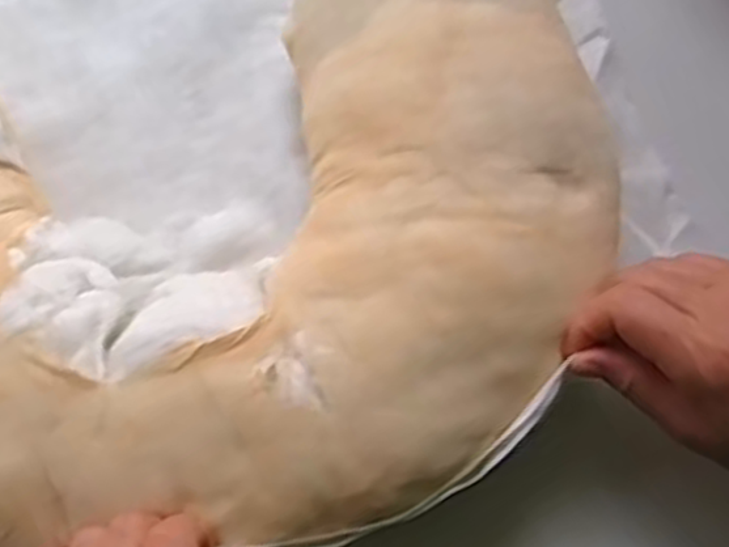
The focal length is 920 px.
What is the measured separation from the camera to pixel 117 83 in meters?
0.51

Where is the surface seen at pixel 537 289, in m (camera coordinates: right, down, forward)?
(0.076, 0.007, 0.403)

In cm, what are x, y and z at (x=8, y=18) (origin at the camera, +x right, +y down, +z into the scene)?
(-20.1, -14.4, 52.4)

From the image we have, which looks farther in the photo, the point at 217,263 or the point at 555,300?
the point at 217,263

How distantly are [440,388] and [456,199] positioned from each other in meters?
0.09

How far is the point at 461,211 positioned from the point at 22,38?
0.924 ft

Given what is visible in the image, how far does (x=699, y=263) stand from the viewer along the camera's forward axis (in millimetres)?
411

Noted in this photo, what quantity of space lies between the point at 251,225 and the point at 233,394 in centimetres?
13.1

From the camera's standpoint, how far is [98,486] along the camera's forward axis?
1.240 ft

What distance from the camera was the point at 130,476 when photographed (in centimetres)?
37.9

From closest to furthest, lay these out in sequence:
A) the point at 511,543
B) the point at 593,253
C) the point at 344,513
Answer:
the point at 344,513 < the point at 593,253 < the point at 511,543

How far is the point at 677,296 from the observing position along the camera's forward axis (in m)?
0.39

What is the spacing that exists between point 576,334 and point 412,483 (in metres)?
0.10

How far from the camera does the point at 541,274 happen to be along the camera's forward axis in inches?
15.96

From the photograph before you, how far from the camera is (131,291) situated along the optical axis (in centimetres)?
41.5

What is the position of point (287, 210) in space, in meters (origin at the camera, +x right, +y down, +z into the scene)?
(-0.041, -0.033, 0.489)

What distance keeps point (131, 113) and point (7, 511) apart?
228 mm

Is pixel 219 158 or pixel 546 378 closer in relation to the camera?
pixel 546 378

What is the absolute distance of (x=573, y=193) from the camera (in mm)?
426

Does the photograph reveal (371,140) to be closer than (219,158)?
Yes

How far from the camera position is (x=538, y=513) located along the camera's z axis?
0.48 meters

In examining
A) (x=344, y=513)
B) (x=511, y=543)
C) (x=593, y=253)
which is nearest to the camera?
(x=344, y=513)

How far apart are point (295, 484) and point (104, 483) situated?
0.257ft
